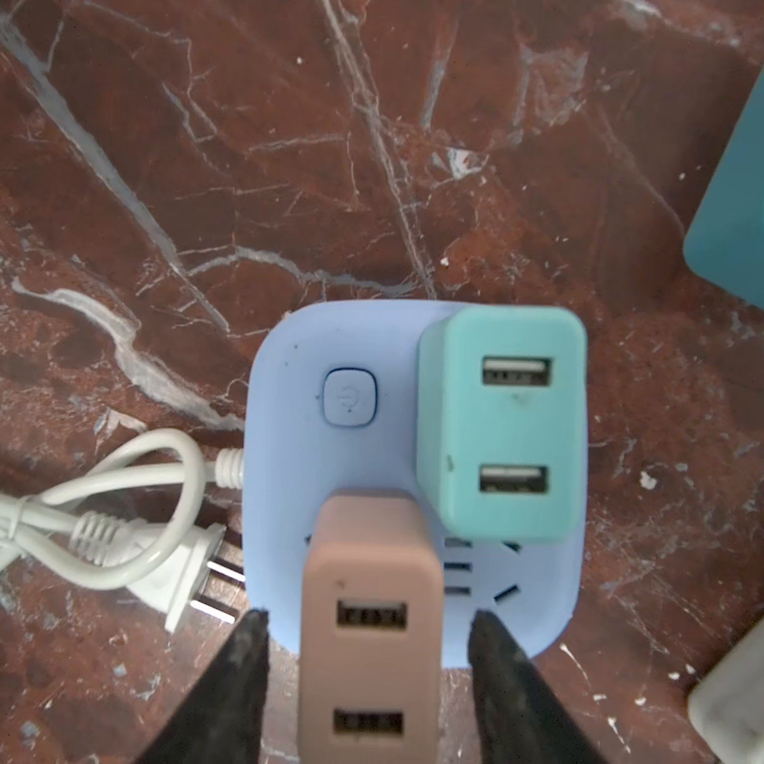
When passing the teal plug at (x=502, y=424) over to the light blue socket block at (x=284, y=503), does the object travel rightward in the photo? No
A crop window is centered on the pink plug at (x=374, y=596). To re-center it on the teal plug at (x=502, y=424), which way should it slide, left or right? Right
